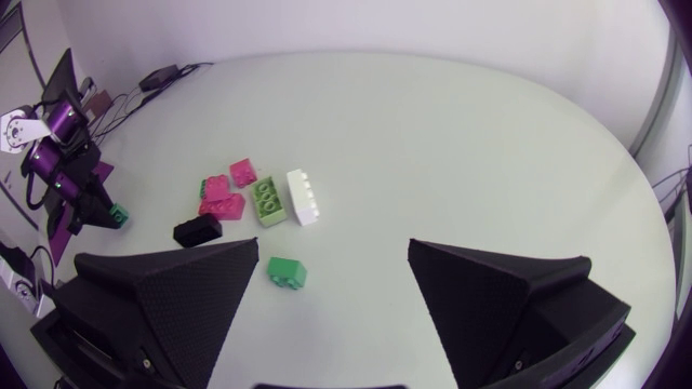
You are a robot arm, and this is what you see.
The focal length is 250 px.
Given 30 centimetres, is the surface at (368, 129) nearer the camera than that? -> Nope.
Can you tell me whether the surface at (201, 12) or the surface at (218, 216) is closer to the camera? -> The surface at (218, 216).
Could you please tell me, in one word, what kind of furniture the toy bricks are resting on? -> Table
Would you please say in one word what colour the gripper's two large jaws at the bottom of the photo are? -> Black
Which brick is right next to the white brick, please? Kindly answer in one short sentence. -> The light green brick is right next to the white brick.
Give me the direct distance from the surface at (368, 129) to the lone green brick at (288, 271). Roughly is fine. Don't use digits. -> Twenty-six centimetres.
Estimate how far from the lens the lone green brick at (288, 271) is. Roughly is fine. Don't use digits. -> Twenty-two centimetres.
